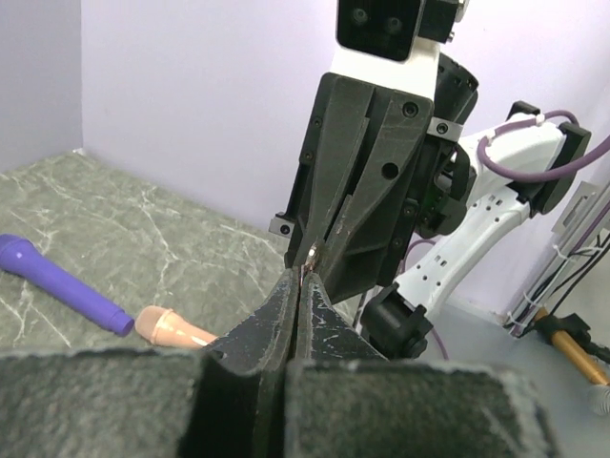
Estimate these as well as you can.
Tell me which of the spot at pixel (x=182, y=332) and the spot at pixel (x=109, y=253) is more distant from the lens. The spot at pixel (x=109, y=253)
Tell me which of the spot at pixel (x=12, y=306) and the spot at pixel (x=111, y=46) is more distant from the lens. The spot at pixel (x=111, y=46)
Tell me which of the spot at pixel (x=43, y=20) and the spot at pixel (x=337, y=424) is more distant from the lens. The spot at pixel (x=43, y=20)
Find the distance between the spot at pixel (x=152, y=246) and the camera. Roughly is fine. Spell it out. Seventy-two centimetres
